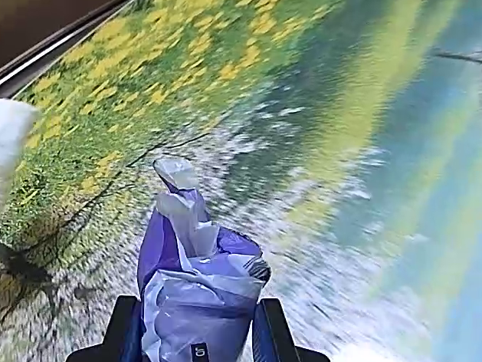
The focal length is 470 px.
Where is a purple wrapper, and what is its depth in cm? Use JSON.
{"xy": [195, 336], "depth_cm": 10.6}
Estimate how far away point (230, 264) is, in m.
0.118
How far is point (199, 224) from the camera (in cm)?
12.8
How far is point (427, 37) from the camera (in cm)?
30.4
